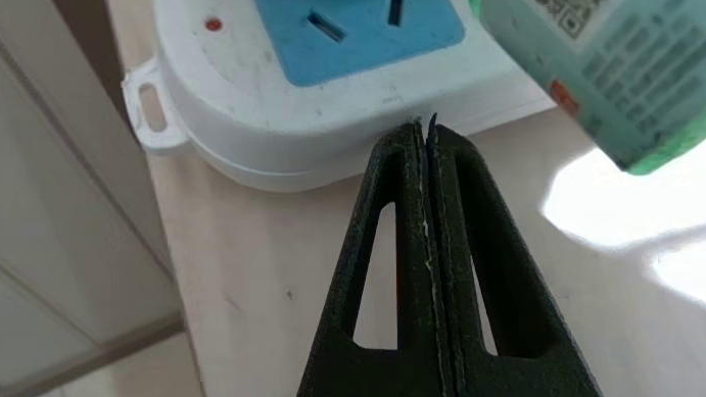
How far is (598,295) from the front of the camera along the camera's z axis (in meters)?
0.141

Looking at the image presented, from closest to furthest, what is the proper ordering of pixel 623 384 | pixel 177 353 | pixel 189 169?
pixel 623 384, pixel 189 169, pixel 177 353

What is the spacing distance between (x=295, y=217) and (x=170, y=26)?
0.164 ft

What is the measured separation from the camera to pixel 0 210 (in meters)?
0.569

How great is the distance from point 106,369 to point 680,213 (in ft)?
2.831

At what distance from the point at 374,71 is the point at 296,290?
0.052 meters

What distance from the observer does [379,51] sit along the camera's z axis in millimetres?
138

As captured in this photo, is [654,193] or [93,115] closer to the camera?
[654,193]

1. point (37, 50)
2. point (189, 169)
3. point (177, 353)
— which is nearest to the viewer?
point (189, 169)

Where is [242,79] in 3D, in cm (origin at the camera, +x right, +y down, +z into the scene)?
(-2.2, -2.4, 13.5)

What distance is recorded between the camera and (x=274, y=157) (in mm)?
138

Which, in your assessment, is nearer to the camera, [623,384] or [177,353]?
[623,384]

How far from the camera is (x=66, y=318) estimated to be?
75.6cm

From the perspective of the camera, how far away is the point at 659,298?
0.459ft

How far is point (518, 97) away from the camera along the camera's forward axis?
0.146 meters

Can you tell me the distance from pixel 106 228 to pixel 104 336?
0.743 feet

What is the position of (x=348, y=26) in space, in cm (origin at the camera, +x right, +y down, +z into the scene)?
(-0.1, -3.6, 14.0)

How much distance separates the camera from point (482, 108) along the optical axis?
144 mm

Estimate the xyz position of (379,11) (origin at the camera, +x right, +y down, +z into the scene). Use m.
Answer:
(0.006, -0.040, 0.142)

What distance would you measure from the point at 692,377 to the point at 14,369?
0.822 metres

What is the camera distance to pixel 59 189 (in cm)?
57.9
